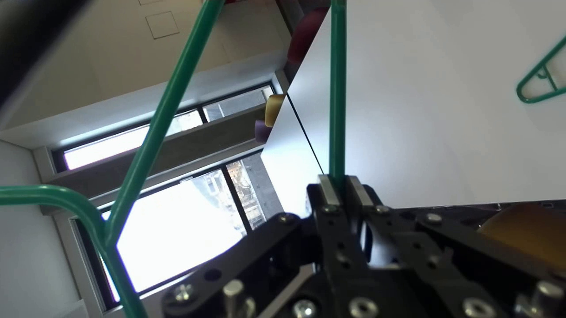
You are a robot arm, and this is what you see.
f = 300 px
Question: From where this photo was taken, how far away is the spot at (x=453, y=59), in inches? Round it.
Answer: Its depth is about 27 in.

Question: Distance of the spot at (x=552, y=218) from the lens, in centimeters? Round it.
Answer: About 78 cm from the camera.

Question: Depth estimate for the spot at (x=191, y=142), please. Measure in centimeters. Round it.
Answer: Depth: 330 cm.

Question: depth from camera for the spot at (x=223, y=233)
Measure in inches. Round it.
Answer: The camera is 139 in from the spot at (x=223, y=233).

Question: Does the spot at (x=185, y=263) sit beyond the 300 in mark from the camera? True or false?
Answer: False.

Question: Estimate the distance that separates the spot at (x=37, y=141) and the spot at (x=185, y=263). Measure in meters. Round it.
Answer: Roughly 1.98 m.

